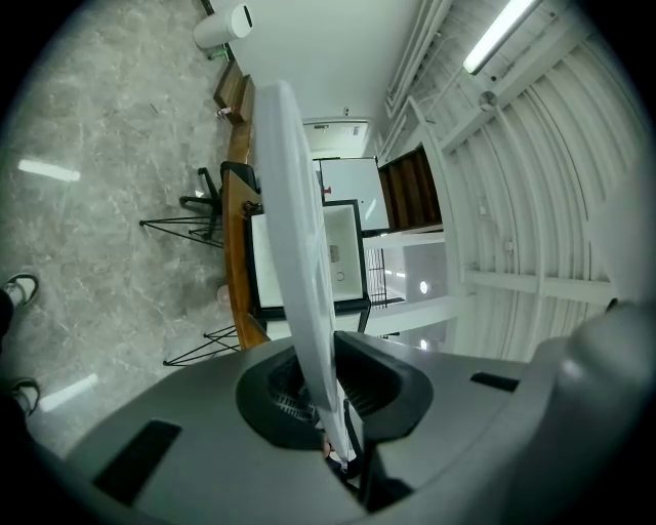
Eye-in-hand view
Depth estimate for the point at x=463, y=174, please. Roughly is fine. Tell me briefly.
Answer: 1.4 metres from the camera.
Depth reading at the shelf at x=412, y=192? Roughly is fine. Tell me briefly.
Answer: 2.2 metres, roughly.
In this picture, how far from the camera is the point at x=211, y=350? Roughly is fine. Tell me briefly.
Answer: Its depth is about 1.1 metres.
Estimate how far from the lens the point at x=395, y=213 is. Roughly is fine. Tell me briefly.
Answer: I'd say 2.5 metres.
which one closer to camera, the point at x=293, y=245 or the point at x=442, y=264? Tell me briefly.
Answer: It's the point at x=293, y=245.
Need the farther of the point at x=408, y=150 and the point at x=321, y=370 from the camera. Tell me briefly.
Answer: The point at x=408, y=150, by depth.
